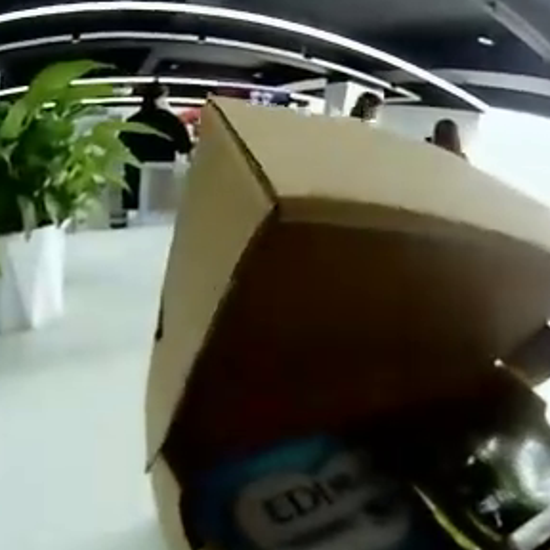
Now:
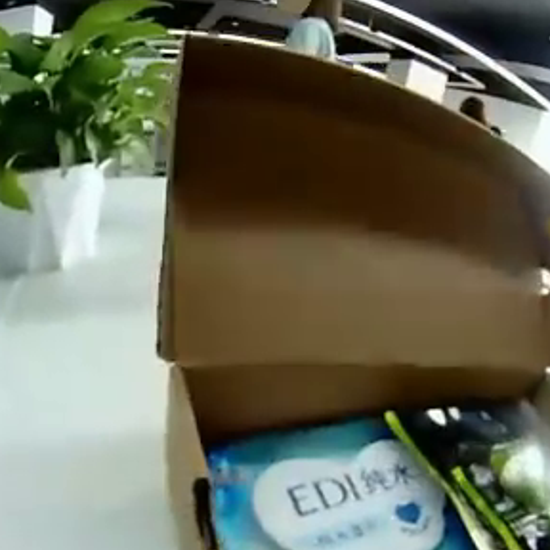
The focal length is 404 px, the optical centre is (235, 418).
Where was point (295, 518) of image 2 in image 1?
[274, 526]
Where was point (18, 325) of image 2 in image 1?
out of view
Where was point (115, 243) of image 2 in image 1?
[81, 297]
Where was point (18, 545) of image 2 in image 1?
out of view
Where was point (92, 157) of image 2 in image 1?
[52, 219]
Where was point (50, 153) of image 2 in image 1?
[13, 218]
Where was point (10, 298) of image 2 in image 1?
out of view
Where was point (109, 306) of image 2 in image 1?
[82, 358]
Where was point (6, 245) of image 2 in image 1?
out of view
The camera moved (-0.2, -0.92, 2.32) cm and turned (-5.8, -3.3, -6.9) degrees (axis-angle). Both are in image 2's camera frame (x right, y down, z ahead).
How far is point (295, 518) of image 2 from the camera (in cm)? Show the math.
Same point in image 1: (274, 526)
Lens distortion: small
Without the rotation = (274, 526) rotated by (5.8, 3.3, 6.9) degrees = (286, 489)
Shift in y = 489 − 518 = -29 px
Pixels from centre = 489 − 418 = 71 px
Depth = (focal length × move down − pixels from centre × move ahead) ÷ shift = (404 × (-0.92) − 71 × 2.32) ÷ (-29) = (-371.68 − 164.72) ÷ (-29) = -536.4 ÷ (-29) = 18.5 cm
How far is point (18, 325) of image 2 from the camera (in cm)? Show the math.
Same point in image 1: out of view, so can't triangulate
Estimated depth ≈ 33.4 cm
